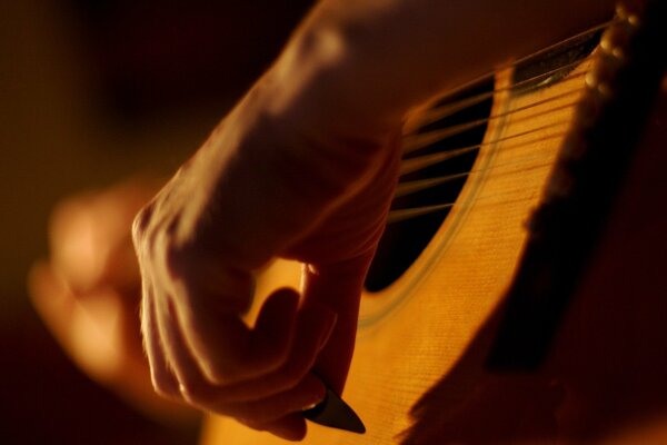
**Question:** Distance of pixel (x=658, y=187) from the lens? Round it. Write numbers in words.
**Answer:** Twenty-six centimetres

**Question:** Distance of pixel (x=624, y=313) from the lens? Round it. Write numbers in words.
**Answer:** Twenty-five centimetres

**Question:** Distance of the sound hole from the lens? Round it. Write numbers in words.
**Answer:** Thirty-eight centimetres

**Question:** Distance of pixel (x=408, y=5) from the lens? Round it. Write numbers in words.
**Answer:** Twenty-three centimetres

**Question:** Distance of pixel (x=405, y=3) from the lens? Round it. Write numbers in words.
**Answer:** Twenty-three centimetres

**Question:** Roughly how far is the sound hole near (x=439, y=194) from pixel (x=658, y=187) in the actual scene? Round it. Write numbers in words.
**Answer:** Thirteen centimetres

